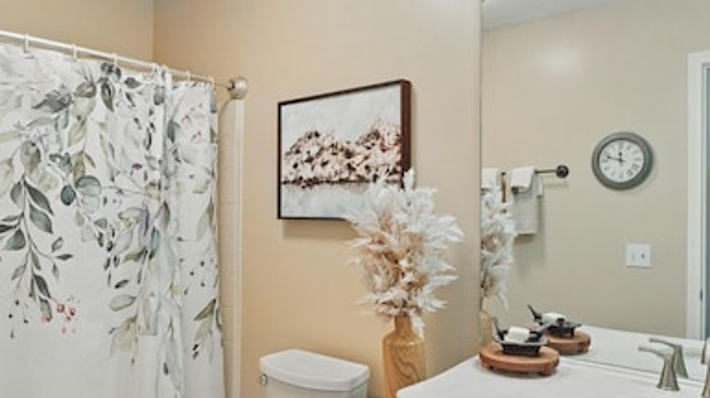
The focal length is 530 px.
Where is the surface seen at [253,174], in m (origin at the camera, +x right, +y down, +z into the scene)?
(-0.43, -0.10, 2.28)

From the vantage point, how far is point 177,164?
2166 millimetres

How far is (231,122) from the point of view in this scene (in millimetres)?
2362

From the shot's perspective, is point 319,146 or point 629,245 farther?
point 319,146

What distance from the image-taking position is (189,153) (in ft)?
7.21

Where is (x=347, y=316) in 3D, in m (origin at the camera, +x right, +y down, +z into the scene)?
(-0.02, 0.43, 1.92)

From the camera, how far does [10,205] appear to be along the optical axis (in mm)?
1795

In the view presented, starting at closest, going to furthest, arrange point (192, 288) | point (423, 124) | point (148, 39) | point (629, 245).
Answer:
point (629, 245), point (423, 124), point (192, 288), point (148, 39)

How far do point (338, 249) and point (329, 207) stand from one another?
0.53 feet

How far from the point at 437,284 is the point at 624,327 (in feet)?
1.65

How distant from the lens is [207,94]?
2.25 meters

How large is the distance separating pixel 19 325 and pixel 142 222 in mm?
522

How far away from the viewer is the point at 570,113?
1.46 meters

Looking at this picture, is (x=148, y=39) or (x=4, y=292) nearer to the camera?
(x=4, y=292)

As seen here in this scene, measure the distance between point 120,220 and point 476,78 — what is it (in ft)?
4.54

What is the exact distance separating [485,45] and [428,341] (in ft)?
3.09

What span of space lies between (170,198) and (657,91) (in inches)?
68.2

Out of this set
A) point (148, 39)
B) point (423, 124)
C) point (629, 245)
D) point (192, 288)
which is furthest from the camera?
point (148, 39)

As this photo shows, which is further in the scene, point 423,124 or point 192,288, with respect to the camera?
point 192,288

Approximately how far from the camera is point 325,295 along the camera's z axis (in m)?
2.00

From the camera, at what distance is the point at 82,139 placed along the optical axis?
194 centimetres

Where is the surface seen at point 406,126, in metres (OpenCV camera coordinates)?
(0.17, -0.24, 1.72)

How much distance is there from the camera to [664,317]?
1.31 meters
